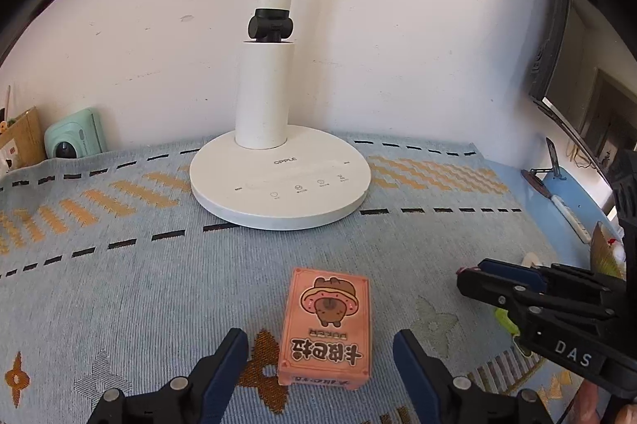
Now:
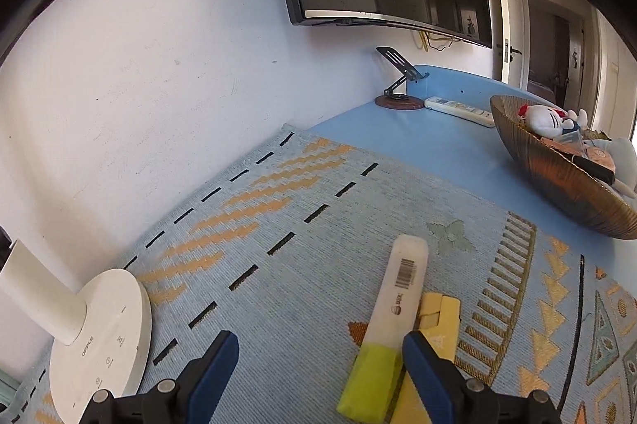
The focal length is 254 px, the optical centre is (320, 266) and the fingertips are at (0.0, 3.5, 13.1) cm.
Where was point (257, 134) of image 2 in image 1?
[452, 136]
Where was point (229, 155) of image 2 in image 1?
[429, 134]
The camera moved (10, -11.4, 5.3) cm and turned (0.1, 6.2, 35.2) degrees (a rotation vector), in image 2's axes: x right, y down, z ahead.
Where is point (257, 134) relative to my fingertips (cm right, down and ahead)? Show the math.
In image 1: (452, 136)
Lens distortion: too large to triangulate
Depth ≈ 28.3 cm
Right of the camera ≈ -8.0 cm
Down from the camera ≈ -16.7 cm
From the fingertips = (right, down, depth) − fingertips = (-8.0, -16.7, 28.3) − (0.0, 3.5, 13.1) = (-8.0, -20.2, 15.2) cm
Between the fingers? no
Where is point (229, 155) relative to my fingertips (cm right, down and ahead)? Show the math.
In image 1: (429, 134)
Lens distortion: too large to triangulate
Depth ≈ 27.2 cm
Right of the camera ≈ -10.9 cm
Down from the camera ≈ -13.4 cm
From the fingertips = (right, down, depth) − fingertips = (-10.9, -13.4, 27.2) − (0.0, 3.5, 13.1) = (-10.9, -16.9, 14.1) cm
Between the fingers? no
